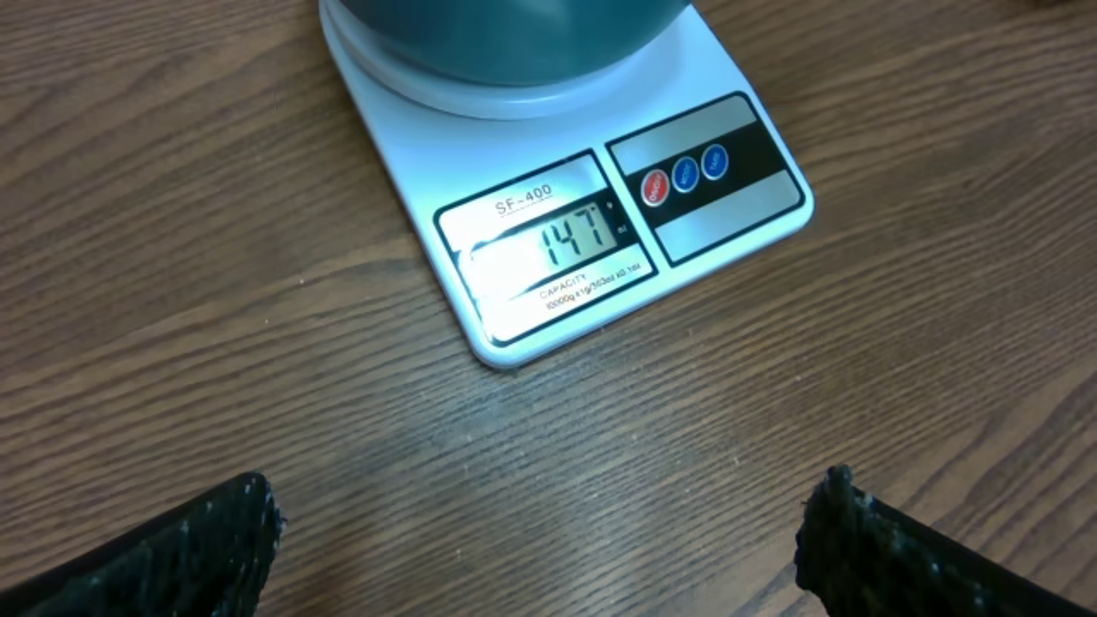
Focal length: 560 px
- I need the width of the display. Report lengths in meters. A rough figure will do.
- about 0.02 metres
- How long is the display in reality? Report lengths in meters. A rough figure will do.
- about 0.06 metres
